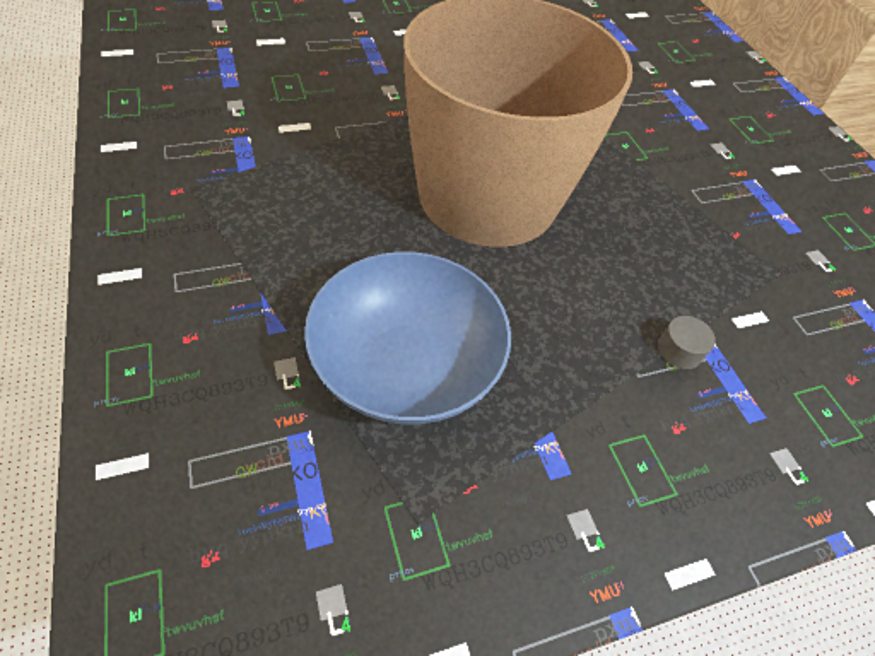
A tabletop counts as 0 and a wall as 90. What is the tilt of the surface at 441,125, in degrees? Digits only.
84
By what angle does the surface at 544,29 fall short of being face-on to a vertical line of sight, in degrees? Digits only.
85
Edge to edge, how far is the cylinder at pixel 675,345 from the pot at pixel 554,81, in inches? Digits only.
6
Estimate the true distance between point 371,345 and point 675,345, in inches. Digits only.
11
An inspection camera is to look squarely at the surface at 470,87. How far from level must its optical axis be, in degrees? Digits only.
9
